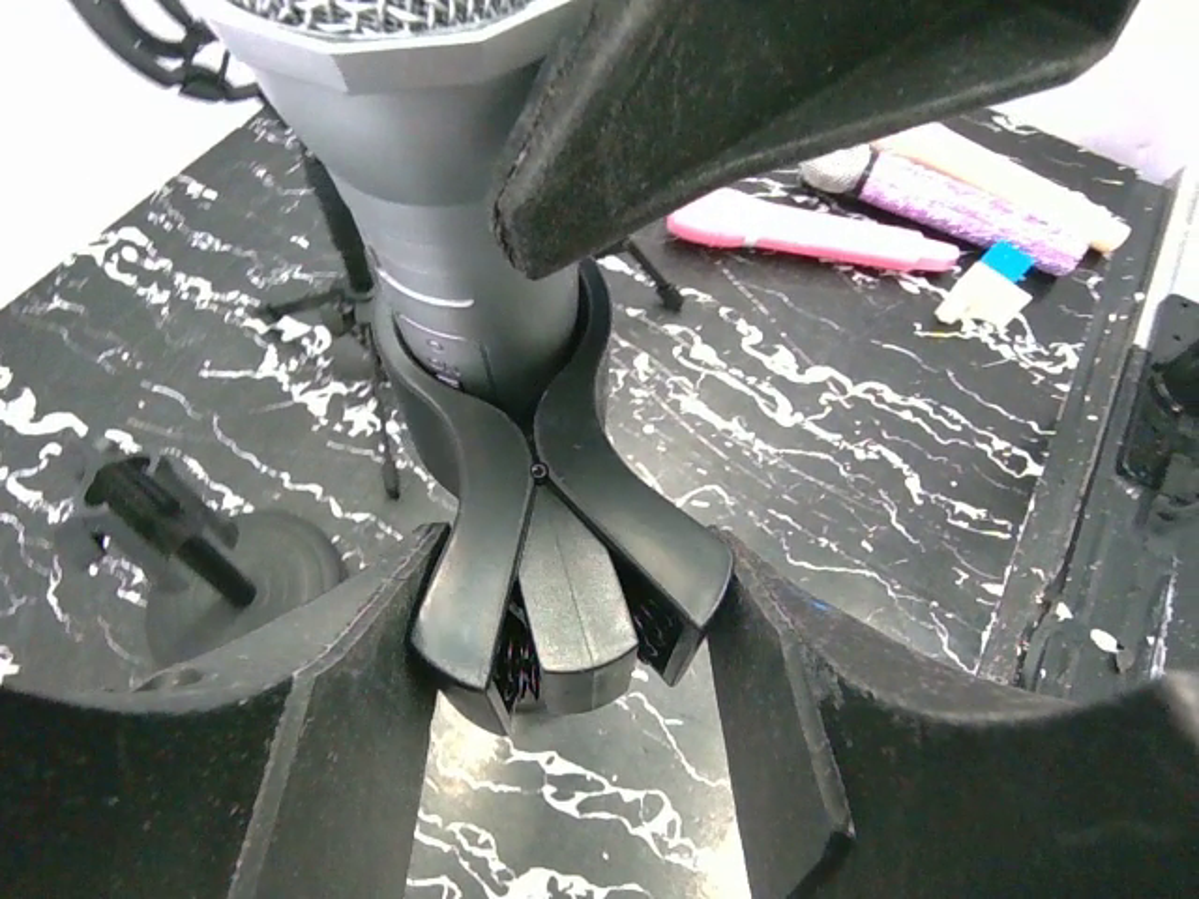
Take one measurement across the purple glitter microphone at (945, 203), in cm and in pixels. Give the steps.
True size ~ 4.1 cm
Opposite edges: (937, 228), (954, 180)
Size in the image = sqrt((954 - 937)**2 + (228 - 180)**2) = 51 px
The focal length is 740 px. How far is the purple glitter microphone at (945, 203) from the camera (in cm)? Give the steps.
Depth = focal length * true size / size in the image = 740 * 4.1 / 51 = 59.5 cm
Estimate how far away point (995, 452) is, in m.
0.531
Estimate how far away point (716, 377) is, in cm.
54.4
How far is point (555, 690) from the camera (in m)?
0.113
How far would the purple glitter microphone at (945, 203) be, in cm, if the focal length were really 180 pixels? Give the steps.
Depth = focal length * true size / size in the image = 180 * 4.1 / 51 = 14.5 cm
